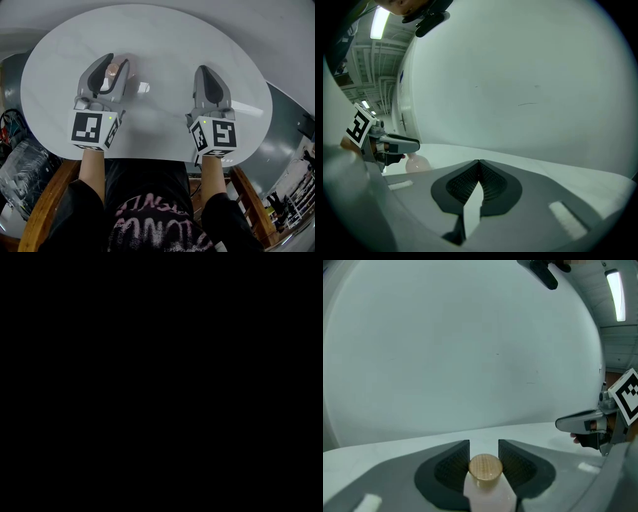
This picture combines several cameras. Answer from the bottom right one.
<question>Is pixel (447, 348) farther from the camera than pixel (504, 365)?
A) No B) Yes</question>
<answer>A</answer>
<question>Is pixel (527, 430) farther from the camera than pixel (478, 311)?
A) No B) Yes</question>
<answer>B</answer>
<question>How far into the scene is pixel (481, 394), counting from the camera?
A) 122 millimetres B) 279 millimetres C) 184 millimetres</question>
<answer>B</answer>
<question>How far off is pixel (509, 374) from whoever took this picture?
A) 579 millimetres B) 304 millimetres C) 1103 millimetres</question>
<answer>B</answer>
<question>Tell me how far into the scene pixel (481, 396) sits, measured from the camera.
A) 464 millimetres B) 169 millimetres C) 280 millimetres D) 102 millimetres</question>
<answer>C</answer>
